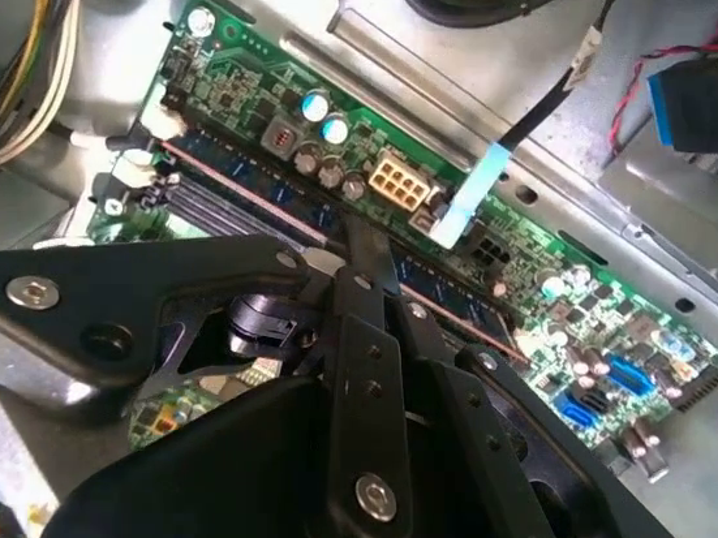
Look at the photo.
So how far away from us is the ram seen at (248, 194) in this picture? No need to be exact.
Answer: 15 centimetres.
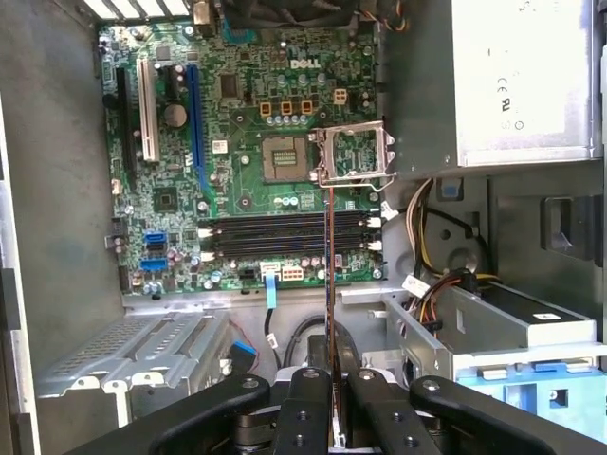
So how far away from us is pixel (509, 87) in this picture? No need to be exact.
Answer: 20 centimetres.
